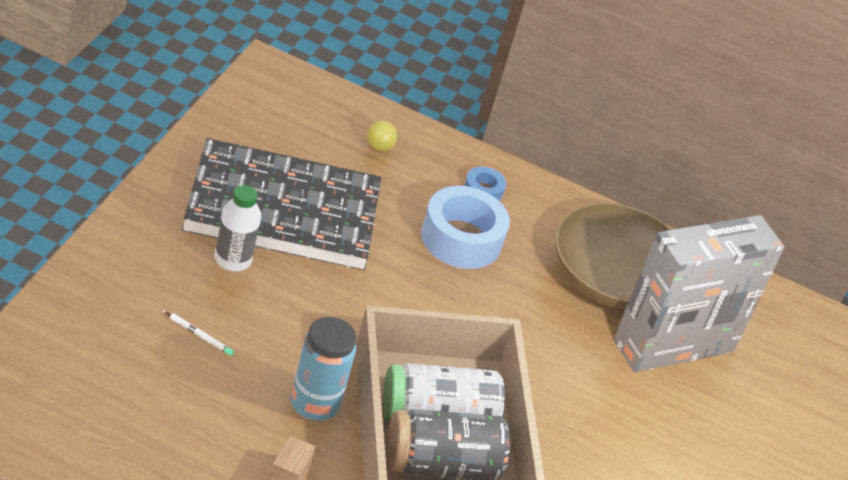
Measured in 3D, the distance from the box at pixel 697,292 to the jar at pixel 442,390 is 0.37 m.
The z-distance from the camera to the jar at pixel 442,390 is 2.24 m.
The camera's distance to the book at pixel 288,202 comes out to 2.50 m.
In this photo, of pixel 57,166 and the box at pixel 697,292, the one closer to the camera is the box at pixel 697,292.
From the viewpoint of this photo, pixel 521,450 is 2.25 m away.
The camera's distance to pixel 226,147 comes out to 2.55 m.
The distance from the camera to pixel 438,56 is 4.14 m.
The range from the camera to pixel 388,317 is 2.32 m.
